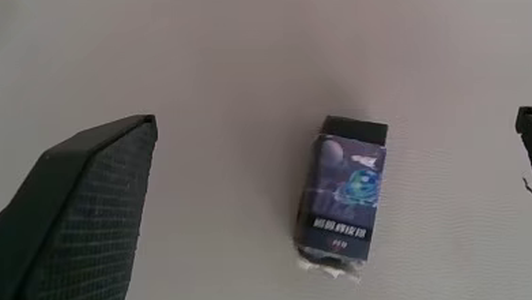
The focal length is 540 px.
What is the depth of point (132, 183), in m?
0.088
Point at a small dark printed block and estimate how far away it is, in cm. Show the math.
Position in the image: (343, 184)
Edge pixels: (328, 265), (352, 121)
Size in pixels = sqrt((352 - 328)^2 + (265 - 121)^2) = 146 px
Actual size ≈ 3.8 cm
Distance from the camera = focal length * actual size / size in pixels = 540 * 3.8 / 146 = 14.1 cm
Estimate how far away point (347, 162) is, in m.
0.140
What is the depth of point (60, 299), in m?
0.063
